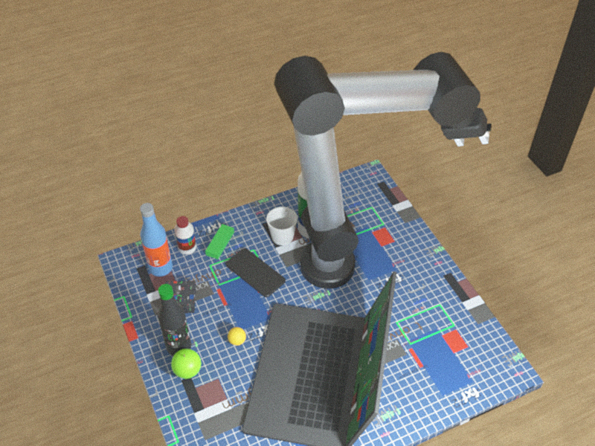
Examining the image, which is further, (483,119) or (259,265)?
(259,265)

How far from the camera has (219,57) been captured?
3.791m

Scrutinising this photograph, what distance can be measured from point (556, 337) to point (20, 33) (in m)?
3.041

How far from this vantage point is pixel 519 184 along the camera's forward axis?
3.224 metres

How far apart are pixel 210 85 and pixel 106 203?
2.824 ft

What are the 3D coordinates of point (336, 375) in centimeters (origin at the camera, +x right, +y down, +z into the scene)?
(8.9, 34.8, 169.9)

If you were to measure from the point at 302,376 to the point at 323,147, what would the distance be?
53.8 cm

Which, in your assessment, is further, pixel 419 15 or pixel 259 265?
pixel 419 15

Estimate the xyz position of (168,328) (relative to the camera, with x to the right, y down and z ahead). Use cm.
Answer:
(-28.5, 23.3, 165.0)

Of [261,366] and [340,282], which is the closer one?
[261,366]

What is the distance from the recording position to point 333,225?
1.718 metres

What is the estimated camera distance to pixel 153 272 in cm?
188.6

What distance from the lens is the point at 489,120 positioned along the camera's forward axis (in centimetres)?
348.7

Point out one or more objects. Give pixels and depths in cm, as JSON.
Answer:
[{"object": "cup", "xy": [282, 224], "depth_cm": 197.9}]

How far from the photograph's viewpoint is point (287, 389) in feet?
5.506

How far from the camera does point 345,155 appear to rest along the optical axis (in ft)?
10.954

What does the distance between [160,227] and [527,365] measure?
36.29 inches

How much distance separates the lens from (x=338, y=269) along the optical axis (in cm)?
186.3
